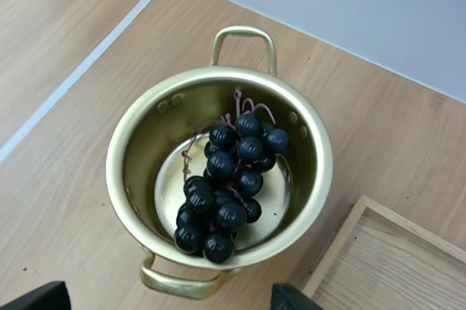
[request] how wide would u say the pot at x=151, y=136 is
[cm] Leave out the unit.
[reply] 16.3
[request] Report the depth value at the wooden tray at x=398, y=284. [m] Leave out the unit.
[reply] 0.282
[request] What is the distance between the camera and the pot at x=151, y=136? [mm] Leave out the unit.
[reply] 309
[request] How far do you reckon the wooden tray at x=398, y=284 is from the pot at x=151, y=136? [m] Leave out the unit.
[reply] 0.233
